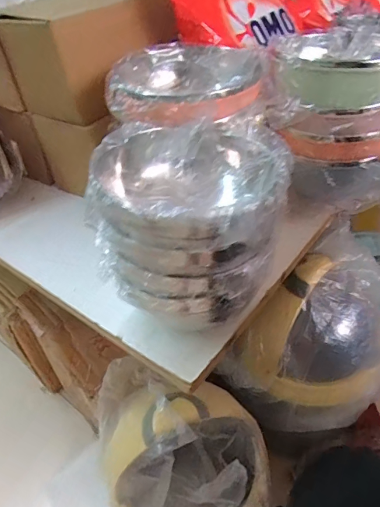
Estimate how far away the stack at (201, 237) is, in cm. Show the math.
Edge pixels: (190, 123), (190, 329)
Physical size: about 18.0 cm
Apparent size = 329 - 123 = 206 px
Focal length: about 380 px
Distance from the camera = focal length * physical size / apparent size = 380 * 18.0 / 206 = 33.2 cm
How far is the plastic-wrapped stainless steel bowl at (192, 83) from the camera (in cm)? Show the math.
Edge pixels: (105, 80), (259, 92)
Physical size: about 17.3 cm
Apparent size = sqrt((259 - 105)^2 + (92 - 80)^2) = 154 px
Distance from the camera = focal length * physical size / apparent size = 380 * 17.3 / 154 = 42.7 cm
